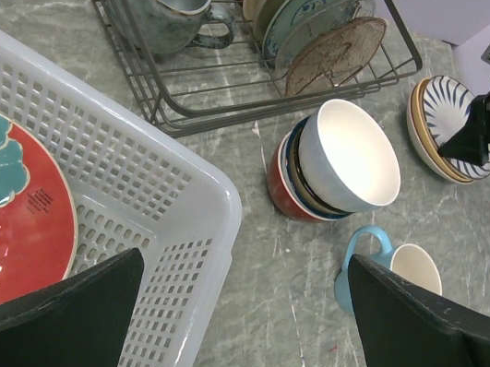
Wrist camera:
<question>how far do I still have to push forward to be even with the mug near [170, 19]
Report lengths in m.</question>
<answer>0.271 meters.</answer>
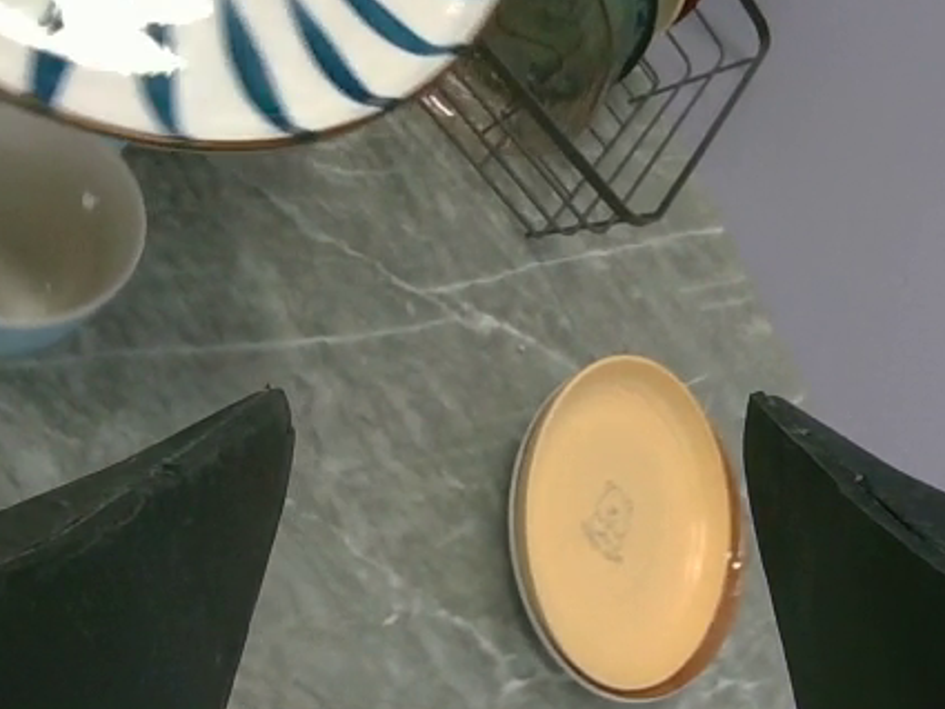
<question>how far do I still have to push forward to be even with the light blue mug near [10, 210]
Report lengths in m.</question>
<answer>0.171 meters.</answer>
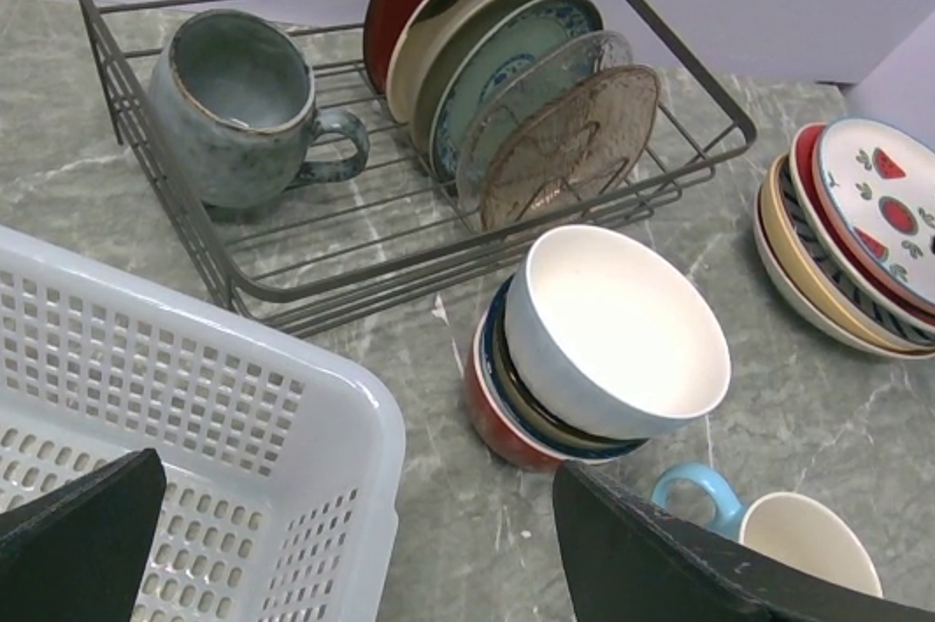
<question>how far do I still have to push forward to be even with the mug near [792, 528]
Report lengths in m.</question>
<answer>0.098 meters.</answer>
